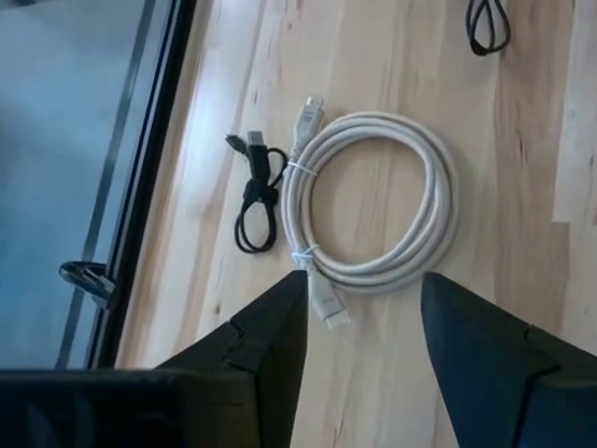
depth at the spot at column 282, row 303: 0.085 m
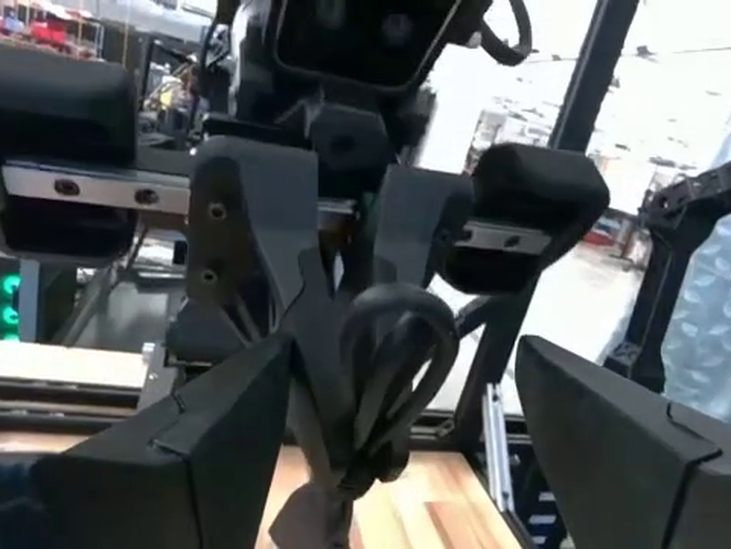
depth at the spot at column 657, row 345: 0.710 m
